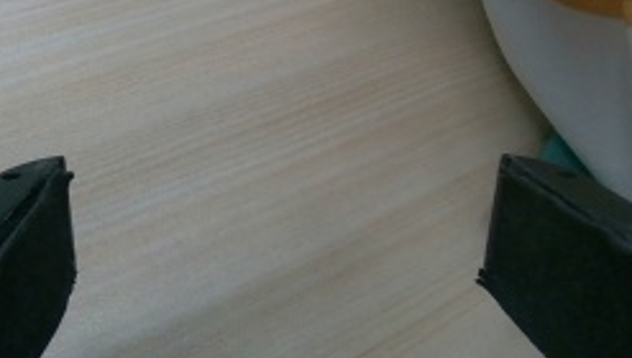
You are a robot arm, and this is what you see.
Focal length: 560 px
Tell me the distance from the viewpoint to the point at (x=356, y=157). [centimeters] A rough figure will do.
17 centimeters

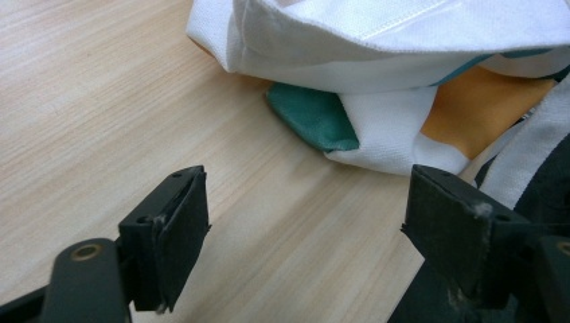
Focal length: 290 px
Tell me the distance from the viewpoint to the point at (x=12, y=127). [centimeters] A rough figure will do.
12 centimeters

